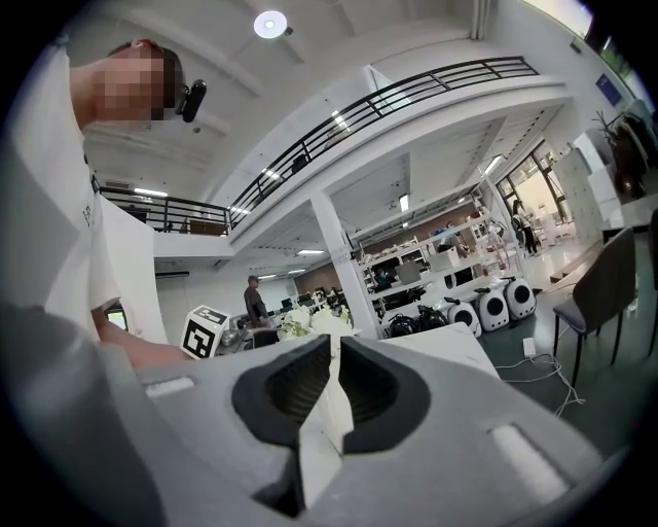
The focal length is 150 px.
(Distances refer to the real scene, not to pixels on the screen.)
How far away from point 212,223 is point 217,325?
4.065 meters

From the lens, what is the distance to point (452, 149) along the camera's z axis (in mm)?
2143

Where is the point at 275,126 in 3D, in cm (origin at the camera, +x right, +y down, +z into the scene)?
(-133.6, -308.0, 280.8)

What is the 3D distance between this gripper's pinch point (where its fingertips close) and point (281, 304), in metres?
5.806

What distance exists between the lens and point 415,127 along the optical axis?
1473 mm

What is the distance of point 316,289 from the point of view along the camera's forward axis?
602.9 centimetres

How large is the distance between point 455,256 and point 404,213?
0.822m

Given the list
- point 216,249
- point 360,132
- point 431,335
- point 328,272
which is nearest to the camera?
point 431,335

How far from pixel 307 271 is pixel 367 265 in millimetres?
4424

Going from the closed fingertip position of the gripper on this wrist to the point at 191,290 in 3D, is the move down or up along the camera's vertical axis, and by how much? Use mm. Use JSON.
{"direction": "down", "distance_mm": 711}

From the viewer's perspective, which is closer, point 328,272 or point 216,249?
point 216,249

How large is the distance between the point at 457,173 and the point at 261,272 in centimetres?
634.9

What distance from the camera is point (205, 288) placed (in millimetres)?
3344

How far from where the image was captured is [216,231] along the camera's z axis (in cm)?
318.0

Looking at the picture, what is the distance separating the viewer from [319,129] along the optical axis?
226.4 cm

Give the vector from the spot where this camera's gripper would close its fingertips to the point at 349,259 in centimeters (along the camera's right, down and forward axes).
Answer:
(20.6, -5.5, 183.2)

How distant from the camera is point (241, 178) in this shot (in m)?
4.954

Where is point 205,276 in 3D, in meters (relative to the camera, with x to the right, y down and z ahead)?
(-3.401, 0.433, 3.450)

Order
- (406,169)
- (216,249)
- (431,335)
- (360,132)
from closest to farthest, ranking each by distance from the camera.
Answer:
(431,335), (360,132), (406,169), (216,249)

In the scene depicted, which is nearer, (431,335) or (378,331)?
(431,335)

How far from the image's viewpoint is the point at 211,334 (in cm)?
18.0

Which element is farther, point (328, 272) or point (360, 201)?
point (328, 272)

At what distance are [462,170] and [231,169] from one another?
19.880 feet

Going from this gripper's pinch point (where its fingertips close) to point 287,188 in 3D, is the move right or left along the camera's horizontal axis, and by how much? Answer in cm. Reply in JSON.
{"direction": "left", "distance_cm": 70.2}

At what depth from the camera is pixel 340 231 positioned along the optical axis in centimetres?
205.3

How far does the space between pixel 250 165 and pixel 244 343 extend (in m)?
6.214

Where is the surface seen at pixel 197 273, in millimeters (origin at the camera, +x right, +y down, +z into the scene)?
(-3529, 345, 3314)
